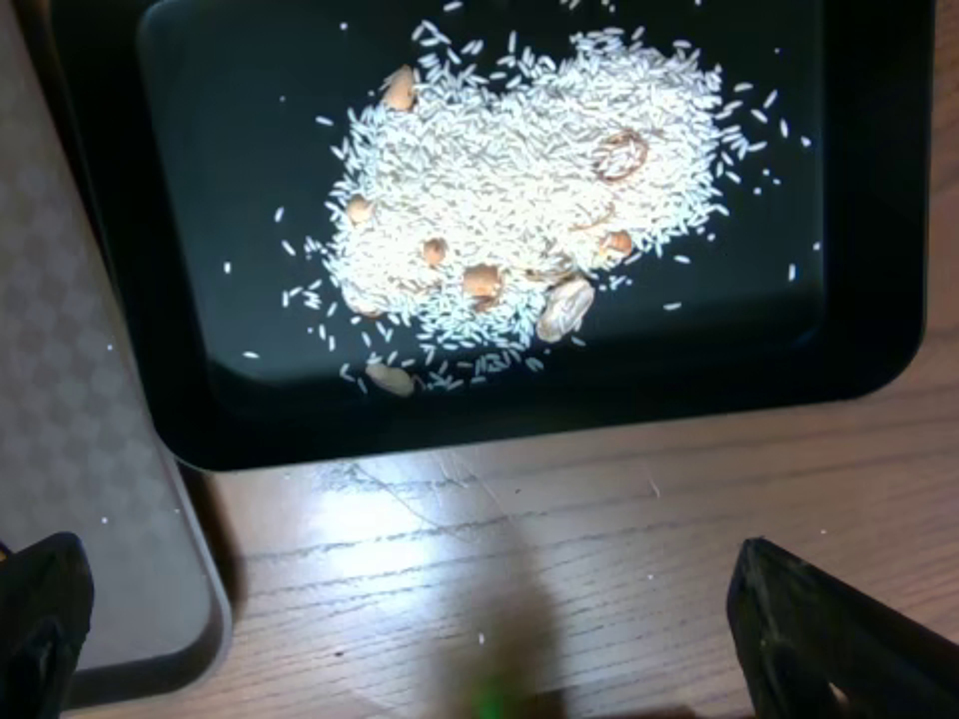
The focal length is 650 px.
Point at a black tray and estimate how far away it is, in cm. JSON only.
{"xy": [770, 342], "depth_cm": 25.5}
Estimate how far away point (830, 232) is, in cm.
24.0
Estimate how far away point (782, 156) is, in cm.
23.7
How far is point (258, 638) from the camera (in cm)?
31.3
